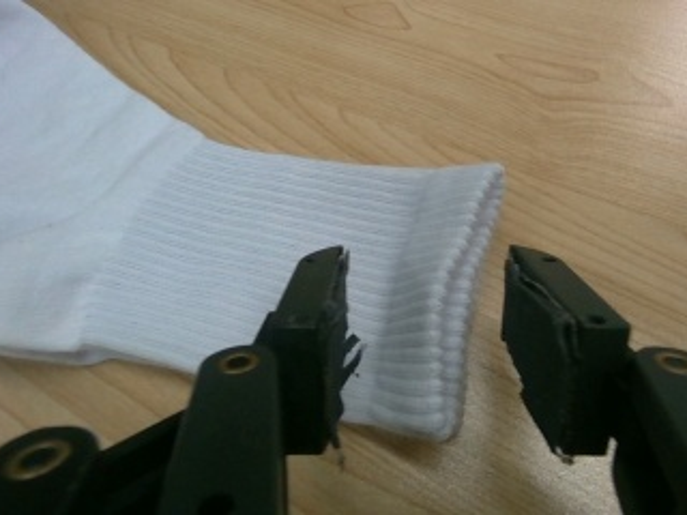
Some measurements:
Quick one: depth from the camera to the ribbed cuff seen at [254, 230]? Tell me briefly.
About 5.4 inches.

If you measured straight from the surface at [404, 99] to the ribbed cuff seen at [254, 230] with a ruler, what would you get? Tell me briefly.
Straight line: 2.9 inches.

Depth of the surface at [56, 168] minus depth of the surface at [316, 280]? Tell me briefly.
Looks like 3.0 inches.

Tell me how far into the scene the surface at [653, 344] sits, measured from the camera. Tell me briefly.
4.4 inches or so.

